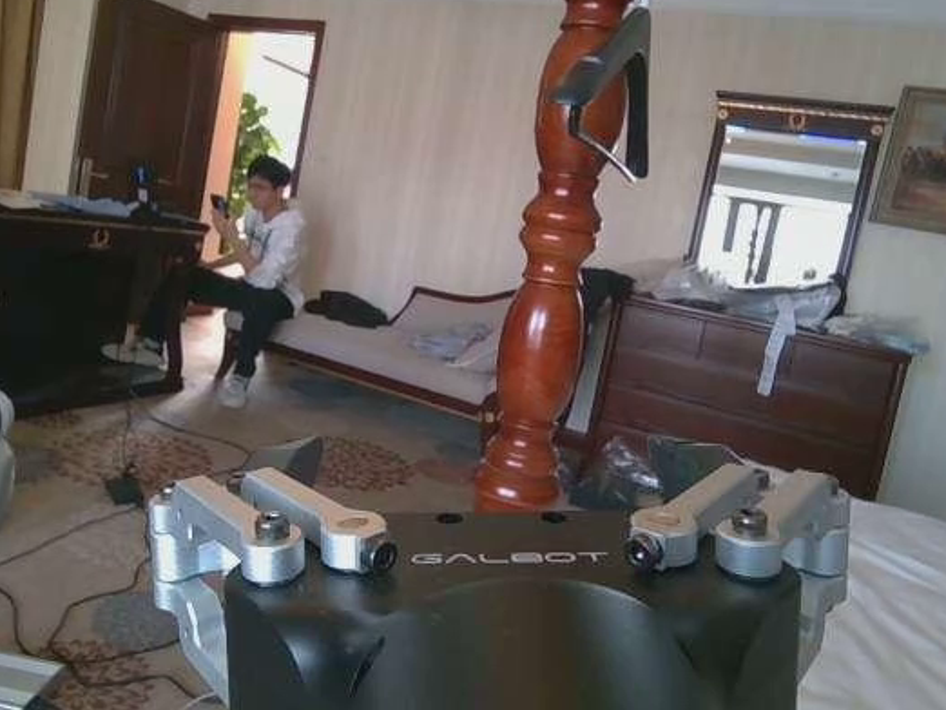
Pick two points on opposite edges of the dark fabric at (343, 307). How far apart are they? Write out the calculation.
Actual size ≈ 42.7 cm
Edges: (316, 299), (387, 320)
Size in pixels = √((387 − 316)² + (320 − 299)²) = 74 px
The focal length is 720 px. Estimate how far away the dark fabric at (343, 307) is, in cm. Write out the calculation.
Distance = focal length × actual size ÷ size in pixels = 720 × 42.7 ÷ 74 = 415.5 cm
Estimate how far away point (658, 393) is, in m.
3.123
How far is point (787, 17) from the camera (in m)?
3.331
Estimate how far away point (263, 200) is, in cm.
361.6
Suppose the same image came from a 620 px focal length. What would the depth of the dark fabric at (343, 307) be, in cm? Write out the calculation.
Distance = focal length × actual size ÷ size in pixels = 620 × 42.7 ÷ 74 = 357.8 cm
